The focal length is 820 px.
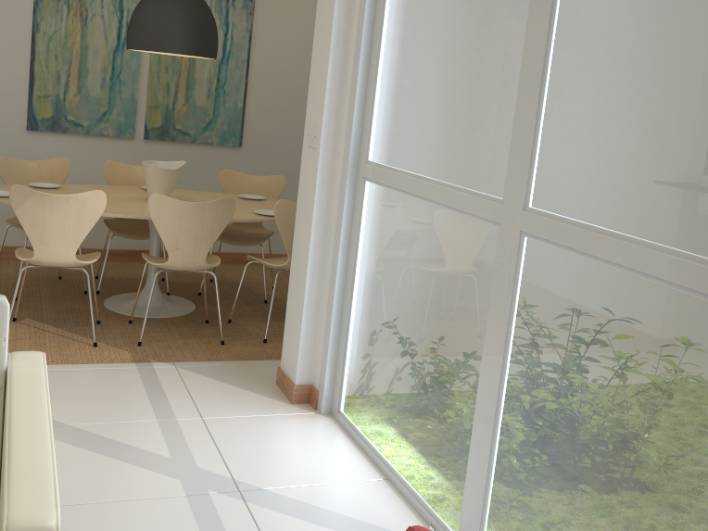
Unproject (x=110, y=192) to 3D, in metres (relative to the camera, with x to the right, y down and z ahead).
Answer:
(-1.69, -0.51, 5.64)

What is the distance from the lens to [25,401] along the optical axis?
2.02m

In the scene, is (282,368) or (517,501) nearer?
(517,501)

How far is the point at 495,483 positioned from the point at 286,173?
15.6 ft

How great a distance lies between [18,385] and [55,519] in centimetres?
66

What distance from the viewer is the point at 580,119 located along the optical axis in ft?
7.85

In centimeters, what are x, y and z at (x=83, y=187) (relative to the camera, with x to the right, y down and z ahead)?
(-190, -55, 571)

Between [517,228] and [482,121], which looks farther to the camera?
[482,121]

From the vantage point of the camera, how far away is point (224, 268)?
22.9 ft

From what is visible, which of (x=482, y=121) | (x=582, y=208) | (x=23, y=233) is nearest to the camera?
(x=582, y=208)

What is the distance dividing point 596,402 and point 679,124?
80 centimetres

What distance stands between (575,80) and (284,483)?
195 cm

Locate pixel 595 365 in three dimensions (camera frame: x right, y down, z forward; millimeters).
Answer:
(672, 277, 2334)

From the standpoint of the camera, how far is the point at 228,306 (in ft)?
19.2

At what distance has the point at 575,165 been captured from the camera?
2.41 m

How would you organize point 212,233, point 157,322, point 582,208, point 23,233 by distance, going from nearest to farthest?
point 582,208 < point 212,233 < point 157,322 < point 23,233

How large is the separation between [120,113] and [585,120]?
4928 mm

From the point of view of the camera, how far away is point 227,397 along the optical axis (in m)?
4.18

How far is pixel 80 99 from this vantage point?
6369 mm

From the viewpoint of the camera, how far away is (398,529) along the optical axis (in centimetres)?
313

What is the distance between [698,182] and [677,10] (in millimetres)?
444

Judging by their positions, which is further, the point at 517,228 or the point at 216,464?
the point at 216,464

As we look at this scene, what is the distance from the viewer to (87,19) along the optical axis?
20.5 feet
